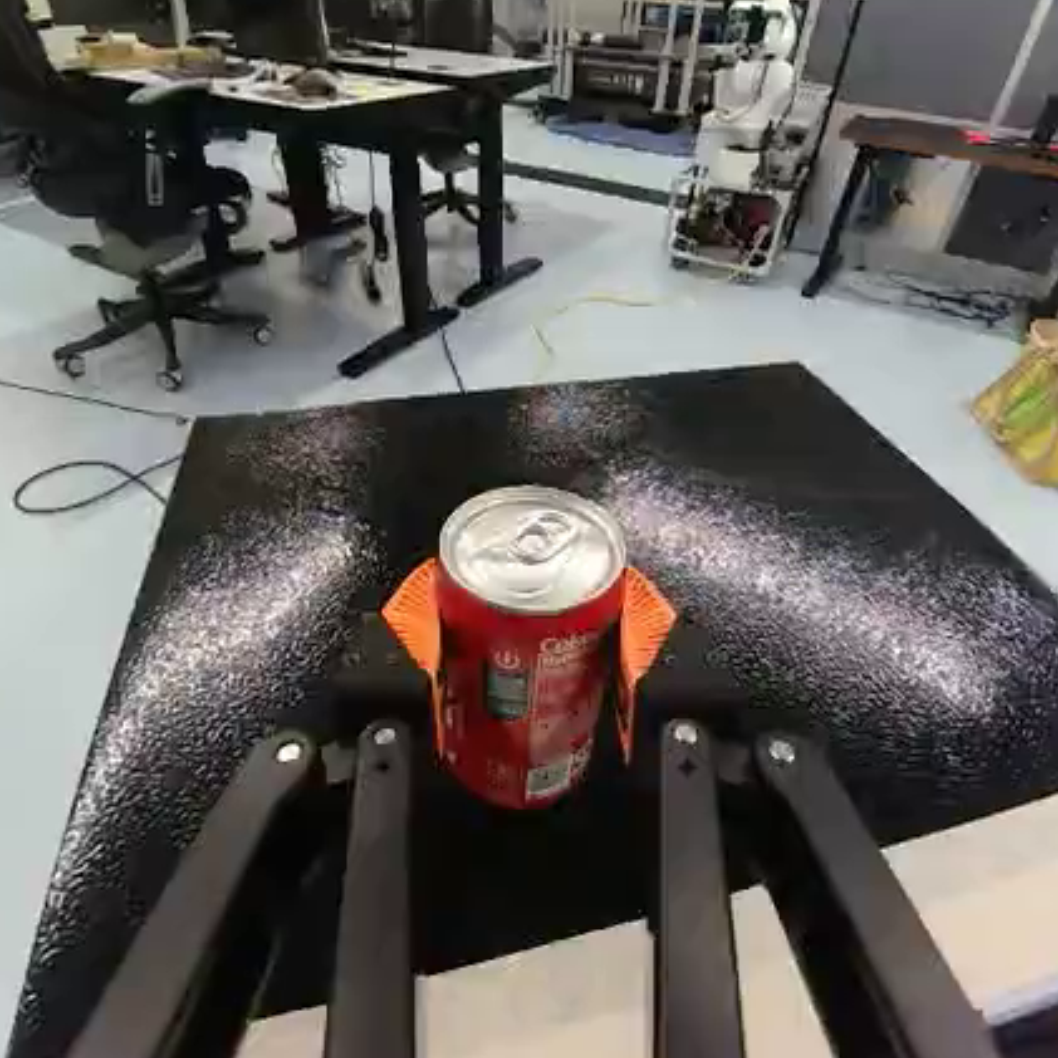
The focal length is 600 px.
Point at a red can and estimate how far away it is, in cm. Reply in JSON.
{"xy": [534, 556], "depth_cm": 13.4}
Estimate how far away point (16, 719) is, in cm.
102.6
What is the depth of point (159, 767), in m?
0.226
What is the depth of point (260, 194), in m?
3.297
